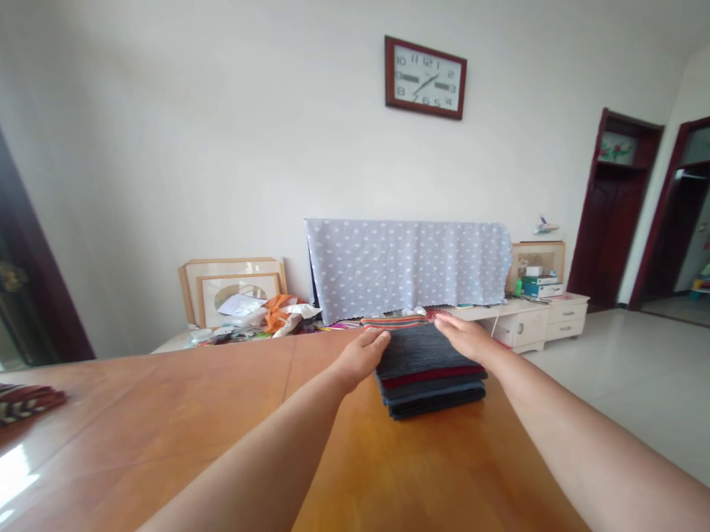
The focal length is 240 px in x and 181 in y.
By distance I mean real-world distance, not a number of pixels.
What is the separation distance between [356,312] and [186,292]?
0.994 meters

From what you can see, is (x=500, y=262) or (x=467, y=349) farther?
(x=500, y=262)

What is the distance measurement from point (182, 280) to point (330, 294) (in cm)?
86.9

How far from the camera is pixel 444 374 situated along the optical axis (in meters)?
0.374

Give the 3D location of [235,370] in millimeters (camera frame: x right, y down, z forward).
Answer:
(-282, 334, 622)

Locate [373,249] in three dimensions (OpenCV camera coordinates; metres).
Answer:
(0.105, -0.124, 1.336)

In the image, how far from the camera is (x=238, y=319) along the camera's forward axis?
1348mm

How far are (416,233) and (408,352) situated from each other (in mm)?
1094

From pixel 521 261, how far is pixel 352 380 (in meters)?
2.142

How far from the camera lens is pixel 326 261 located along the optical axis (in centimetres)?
130.6

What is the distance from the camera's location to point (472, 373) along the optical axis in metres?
0.384

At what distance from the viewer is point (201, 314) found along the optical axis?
157.1 centimetres

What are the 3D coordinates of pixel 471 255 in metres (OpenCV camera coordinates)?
(0.779, -0.097, 1.469)

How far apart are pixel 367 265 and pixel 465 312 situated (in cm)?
79.9

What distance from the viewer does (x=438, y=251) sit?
4.640 feet

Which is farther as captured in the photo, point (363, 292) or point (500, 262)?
point (500, 262)

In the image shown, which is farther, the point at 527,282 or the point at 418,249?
the point at 527,282

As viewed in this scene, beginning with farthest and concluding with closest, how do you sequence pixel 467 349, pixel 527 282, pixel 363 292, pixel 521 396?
pixel 527 282
pixel 363 292
pixel 467 349
pixel 521 396

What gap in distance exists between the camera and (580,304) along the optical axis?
5.211ft

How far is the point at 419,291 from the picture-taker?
1459 millimetres

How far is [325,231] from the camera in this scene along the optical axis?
4.199 feet

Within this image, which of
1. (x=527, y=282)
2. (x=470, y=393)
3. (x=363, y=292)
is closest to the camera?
(x=470, y=393)

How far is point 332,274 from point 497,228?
46.31 inches
